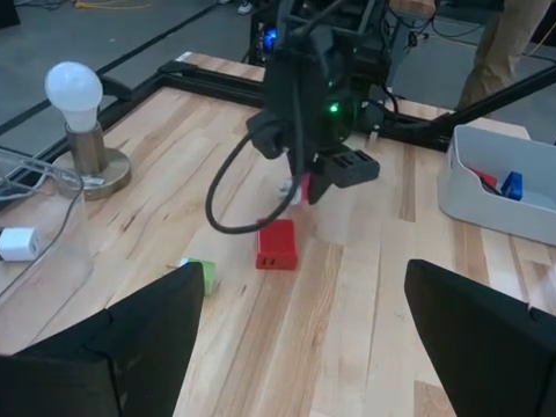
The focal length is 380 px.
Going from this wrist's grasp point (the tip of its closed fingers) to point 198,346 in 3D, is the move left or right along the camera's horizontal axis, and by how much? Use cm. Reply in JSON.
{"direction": "left", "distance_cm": 8.5}

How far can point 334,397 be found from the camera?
332 mm

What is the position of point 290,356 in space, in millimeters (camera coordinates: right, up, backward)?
(11, -142, -358)

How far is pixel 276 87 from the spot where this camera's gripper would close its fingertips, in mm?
260

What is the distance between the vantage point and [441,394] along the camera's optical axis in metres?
0.345

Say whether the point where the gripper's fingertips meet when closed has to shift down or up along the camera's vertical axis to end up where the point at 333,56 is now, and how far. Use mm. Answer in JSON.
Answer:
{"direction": "up", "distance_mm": 156}

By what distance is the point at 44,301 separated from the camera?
36.8 centimetres

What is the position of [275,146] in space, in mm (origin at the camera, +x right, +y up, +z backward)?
(-3, 64, -392)

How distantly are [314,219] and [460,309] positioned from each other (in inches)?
16.85

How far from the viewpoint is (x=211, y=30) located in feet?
12.254

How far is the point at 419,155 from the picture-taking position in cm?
67.2

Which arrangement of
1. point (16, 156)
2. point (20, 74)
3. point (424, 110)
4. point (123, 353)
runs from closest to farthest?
point (123, 353) < point (16, 156) < point (424, 110) < point (20, 74)

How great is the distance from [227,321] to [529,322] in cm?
33.9

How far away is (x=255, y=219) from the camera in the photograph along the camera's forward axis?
0.495 meters

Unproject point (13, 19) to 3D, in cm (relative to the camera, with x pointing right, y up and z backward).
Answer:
(-238.1, 170.2, -333.9)

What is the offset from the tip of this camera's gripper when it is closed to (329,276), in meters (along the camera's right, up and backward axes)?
(0.050, -0.059, -0.328)

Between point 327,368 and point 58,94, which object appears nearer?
point 327,368

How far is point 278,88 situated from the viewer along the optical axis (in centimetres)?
33.5

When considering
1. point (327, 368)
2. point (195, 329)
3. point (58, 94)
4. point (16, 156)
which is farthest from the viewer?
point (16, 156)

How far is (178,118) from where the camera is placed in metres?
0.670

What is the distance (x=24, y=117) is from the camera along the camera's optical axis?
2234 millimetres

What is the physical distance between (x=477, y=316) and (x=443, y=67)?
12.500 ft

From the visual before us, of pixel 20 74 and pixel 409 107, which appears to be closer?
pixel 409 107

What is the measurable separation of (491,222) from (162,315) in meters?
0.556

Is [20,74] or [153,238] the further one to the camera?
[20,74]

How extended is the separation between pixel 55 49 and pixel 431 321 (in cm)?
374.0

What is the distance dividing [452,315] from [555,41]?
5.128 metres
